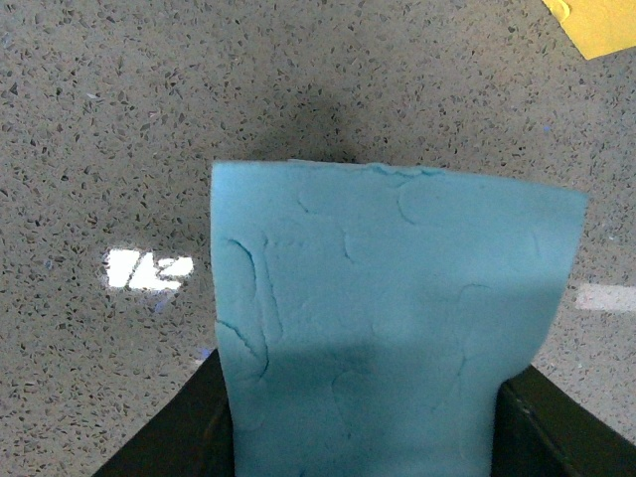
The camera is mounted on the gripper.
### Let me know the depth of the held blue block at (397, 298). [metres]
About 0.066 metres.

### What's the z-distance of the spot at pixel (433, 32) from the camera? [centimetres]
18.1 centimetres, roughly.

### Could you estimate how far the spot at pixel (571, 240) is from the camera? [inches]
Close to 2.7 inches.

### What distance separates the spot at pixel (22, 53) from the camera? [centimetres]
I'd estimate 14.9 centimetres.

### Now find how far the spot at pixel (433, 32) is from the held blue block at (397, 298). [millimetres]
Just about 161 millimetres.

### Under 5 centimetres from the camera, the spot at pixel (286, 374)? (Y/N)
N

